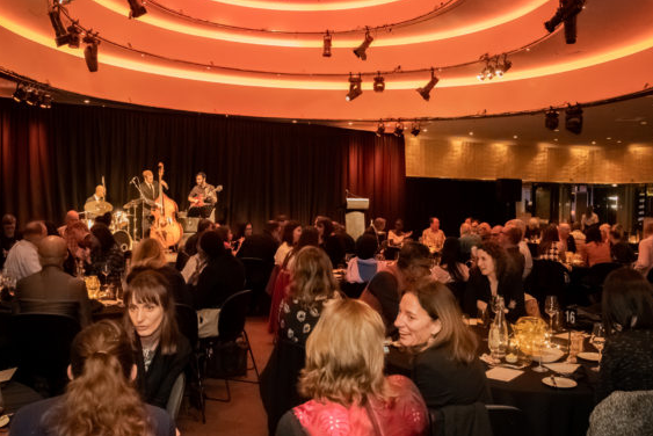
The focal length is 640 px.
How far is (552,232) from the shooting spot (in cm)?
998

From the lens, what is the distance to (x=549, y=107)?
13.0 metres

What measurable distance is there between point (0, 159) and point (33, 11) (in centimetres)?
348

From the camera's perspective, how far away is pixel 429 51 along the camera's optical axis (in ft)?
41.6

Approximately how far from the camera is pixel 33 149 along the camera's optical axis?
12.3 meters

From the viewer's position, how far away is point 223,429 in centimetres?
509

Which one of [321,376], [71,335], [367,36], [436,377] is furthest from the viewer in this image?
[367,36]

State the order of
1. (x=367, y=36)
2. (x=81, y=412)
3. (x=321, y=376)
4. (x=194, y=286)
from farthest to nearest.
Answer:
(x=367, y=36) > (x=194, y=286) > (x=321, y=376) > (x=81, y=412)

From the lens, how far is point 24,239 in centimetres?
662

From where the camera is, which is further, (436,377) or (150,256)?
(150,256)

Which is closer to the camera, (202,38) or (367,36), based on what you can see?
(367,36)

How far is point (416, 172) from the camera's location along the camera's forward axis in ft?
61.9

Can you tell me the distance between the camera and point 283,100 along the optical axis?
49.7 feet

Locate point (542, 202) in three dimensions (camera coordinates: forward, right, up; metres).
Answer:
(20.81, 7.04, 0.51)

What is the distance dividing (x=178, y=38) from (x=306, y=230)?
6837 millimetres

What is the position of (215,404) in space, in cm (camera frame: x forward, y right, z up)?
(571, -100, -167)

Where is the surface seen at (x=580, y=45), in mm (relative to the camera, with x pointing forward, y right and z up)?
(10967, 4373, 2967)

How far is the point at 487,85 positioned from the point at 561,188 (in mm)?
8290

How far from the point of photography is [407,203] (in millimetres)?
18844

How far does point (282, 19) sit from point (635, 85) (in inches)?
252

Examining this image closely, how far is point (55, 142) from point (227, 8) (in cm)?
447

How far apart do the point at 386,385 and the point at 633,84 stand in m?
10.6

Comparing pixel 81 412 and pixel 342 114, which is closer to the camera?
pixel 81 412
